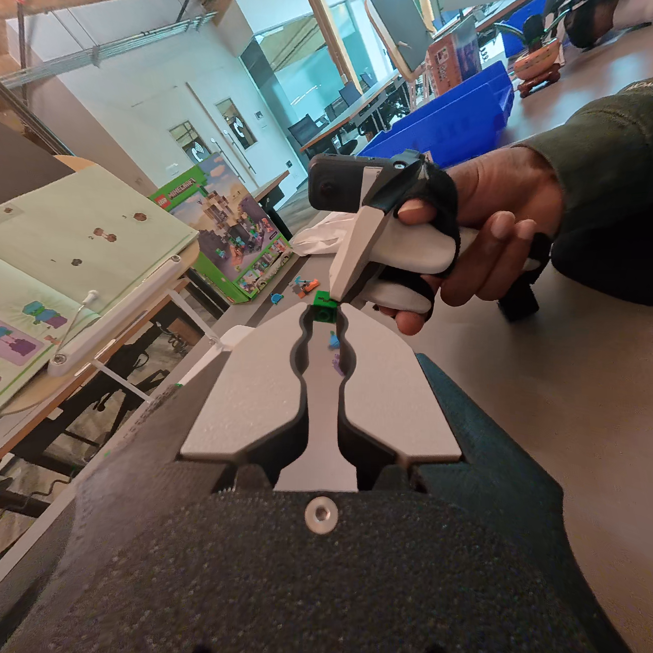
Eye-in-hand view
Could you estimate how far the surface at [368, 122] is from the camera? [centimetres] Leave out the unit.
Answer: 363.6
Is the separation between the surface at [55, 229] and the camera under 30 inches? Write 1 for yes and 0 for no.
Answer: 1
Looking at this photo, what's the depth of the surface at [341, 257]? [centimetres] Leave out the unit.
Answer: 14.3
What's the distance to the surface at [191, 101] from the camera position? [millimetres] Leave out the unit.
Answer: 4471
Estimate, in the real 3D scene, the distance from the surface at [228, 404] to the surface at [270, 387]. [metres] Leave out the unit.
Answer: 0.012
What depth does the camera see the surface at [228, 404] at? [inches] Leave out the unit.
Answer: 2.9
